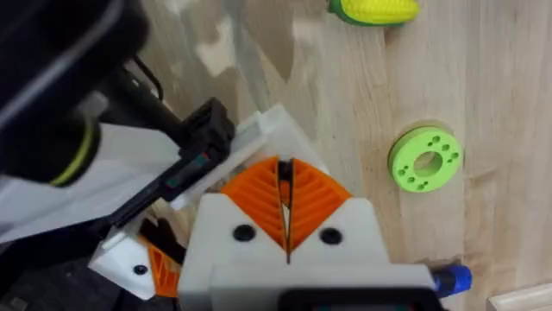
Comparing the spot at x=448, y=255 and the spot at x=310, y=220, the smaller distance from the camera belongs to the spot at x=310, y=220.
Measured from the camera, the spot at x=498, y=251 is 51 cm away.
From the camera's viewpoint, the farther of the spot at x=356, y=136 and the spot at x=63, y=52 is the spot at x=356, y=136.
